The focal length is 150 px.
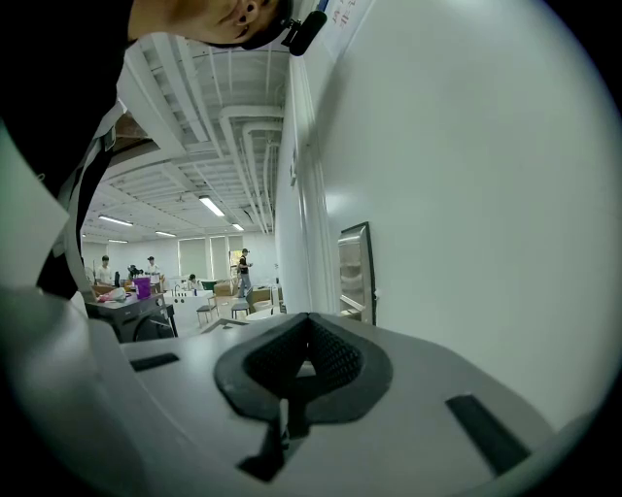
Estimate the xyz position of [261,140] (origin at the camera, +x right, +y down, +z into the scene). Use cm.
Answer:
(-53.4, -114.9, 139.2)

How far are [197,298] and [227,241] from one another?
1.704 m

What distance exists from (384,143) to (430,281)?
13.8cm

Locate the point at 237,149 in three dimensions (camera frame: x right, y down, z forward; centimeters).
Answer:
(-74.6, -97.3, 126.8)

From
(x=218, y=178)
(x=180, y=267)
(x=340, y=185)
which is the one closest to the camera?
(x=340, y=185)

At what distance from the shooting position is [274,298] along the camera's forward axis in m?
2.814

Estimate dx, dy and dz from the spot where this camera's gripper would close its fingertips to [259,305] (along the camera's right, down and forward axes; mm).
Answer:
(-1028, 1220, 2651)

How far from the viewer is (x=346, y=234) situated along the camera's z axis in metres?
0.207

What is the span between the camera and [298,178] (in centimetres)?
39.2

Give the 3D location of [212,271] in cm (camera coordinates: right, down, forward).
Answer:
(-263.7, 77.0, 349.4)

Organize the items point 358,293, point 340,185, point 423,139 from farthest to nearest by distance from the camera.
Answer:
point 340,185 > point 358,293 > point 423,139

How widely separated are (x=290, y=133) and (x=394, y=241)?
81.9 centimetres

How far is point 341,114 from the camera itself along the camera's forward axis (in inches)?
7.48

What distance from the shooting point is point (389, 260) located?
139 mm

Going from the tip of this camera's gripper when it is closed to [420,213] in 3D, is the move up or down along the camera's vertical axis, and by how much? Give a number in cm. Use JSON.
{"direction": "up", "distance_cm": 7.7}

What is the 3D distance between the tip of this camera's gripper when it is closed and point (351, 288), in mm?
107

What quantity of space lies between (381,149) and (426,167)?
0.061 meters

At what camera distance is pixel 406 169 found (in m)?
0.106

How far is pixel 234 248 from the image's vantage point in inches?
147.70

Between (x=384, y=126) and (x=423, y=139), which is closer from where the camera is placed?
(x=423, y=139)

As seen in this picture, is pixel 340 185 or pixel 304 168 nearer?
pixel 340 185

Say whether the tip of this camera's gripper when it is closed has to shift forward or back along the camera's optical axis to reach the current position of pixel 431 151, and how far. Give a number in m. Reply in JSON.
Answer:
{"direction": "back", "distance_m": 0.026}

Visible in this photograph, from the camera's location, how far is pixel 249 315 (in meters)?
2.161

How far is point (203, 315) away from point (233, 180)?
2873 mm

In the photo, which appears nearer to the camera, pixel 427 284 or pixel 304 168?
pixel 427 284

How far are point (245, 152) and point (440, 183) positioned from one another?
1.778 meters

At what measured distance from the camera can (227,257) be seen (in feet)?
12.177
